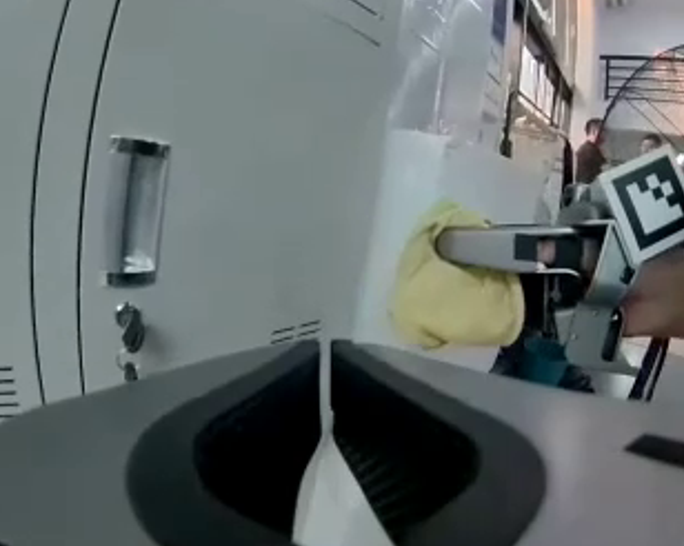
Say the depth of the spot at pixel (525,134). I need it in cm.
166.7 cm

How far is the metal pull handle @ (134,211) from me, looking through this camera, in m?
0.211 m

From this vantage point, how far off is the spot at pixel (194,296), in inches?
10.6 in

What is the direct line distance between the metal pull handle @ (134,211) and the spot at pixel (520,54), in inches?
119.5 in

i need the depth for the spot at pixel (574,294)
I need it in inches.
9.0 in

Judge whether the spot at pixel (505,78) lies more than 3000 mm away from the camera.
No

